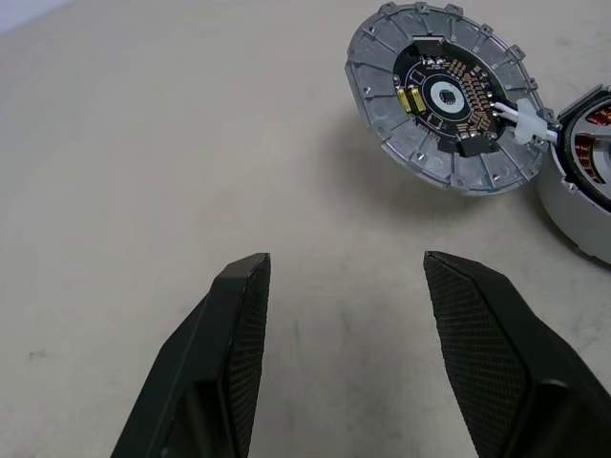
[request] Estimate the distance from the camera to the lid at (448, 98).
1) 16.0 cm 2) 7.2 cm 3) 10.8 cm
[reply] 1
[request] Which one is deeper in the image, the spot at (322, 242) or the spot at (396, 149)?
1) the spot at (322, 242) 2) the spot at (396, 149)
[reply] 1
[request] What is the distance between the camera and the spot at (503, 313)?
1) 3.1 cm 2) 6.7 cm 3) 4.5 cm
[reply] 2
[request] Which is closer: the spot at (514, 85), the spot at (391, 136)?
1) the spot at (391, 136) 2) the spot at (514, 85)
[reply] 1
[request] Which one is closer to the lens, the spot at (403, 239) or the spot at (348, 386), in this image?
1) the spot at (348, 386) 2) the spot at (403, 239)
[reply] 1
